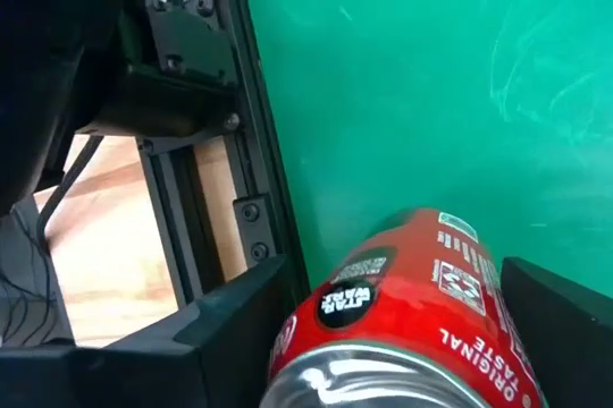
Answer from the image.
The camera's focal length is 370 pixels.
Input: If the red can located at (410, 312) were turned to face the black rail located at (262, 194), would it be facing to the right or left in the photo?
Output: left
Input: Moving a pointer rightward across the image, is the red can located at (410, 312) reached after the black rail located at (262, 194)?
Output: yes
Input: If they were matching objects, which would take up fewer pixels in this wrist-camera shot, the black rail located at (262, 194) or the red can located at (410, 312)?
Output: the black rail
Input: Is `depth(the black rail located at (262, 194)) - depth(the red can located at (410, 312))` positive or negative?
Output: positive
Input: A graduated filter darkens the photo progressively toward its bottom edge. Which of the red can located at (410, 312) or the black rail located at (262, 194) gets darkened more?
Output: the red can
